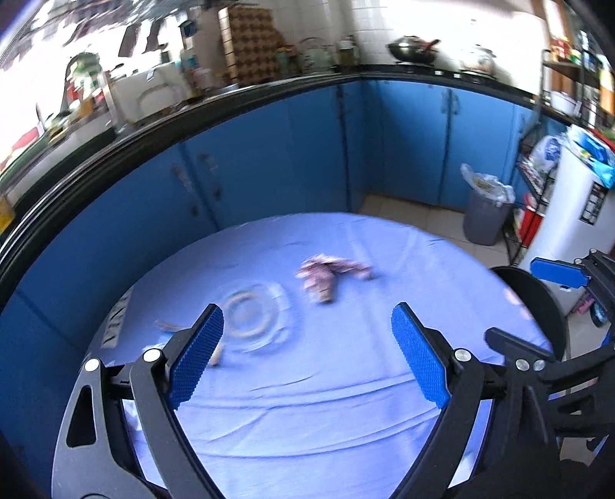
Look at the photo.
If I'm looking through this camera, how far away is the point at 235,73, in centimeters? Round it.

About 78 cm.

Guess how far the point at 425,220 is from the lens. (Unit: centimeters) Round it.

About 123 cm.

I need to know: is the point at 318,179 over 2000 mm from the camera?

No.

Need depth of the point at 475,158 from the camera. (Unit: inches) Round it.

About 38 in.

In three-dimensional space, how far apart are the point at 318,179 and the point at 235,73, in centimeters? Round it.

About 60 cm.

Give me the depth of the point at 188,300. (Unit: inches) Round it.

About 10 in.

